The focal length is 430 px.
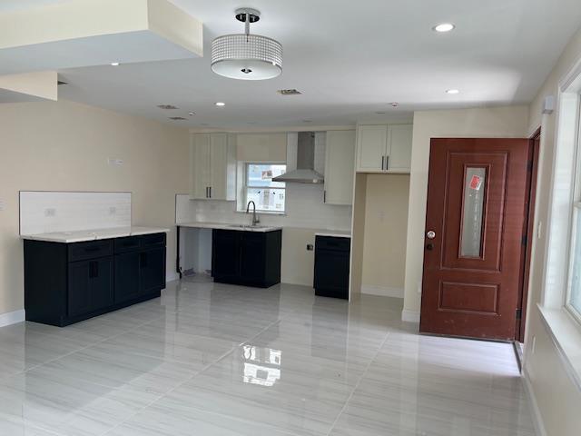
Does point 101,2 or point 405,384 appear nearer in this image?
point 101,2

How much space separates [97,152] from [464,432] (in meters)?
4.85

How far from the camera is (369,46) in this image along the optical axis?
9.32ft

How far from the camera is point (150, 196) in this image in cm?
623

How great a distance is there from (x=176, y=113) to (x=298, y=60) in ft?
9.39

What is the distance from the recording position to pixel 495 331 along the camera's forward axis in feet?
14.3

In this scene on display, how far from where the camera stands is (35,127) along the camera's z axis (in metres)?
4.57

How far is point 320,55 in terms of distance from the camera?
3064 mm

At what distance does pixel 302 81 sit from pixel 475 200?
2.14 meters

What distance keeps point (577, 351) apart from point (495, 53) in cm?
192

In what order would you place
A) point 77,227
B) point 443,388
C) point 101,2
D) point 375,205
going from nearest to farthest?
point 101,2 < point 443,388 < point 77,227 < point 375,205

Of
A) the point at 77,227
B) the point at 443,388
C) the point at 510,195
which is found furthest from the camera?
the point at 77,227

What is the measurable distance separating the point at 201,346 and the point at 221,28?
2739 millimetres

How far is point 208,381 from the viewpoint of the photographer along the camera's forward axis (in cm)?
328

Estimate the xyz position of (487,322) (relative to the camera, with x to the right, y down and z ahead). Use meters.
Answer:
(2.00, 1.06, 4.38)

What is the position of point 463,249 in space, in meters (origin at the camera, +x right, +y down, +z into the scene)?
(1.77, 0.32, 4.45)

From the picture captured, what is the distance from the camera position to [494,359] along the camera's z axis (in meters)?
3.94

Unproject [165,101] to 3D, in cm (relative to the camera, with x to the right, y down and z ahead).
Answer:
(-138, -129, 477)

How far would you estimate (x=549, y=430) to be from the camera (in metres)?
2.48

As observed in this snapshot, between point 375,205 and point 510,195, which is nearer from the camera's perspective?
point 510,195

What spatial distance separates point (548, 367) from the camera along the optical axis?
8.61ft

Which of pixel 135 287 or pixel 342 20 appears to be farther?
pixel 135 287

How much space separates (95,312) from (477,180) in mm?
4271
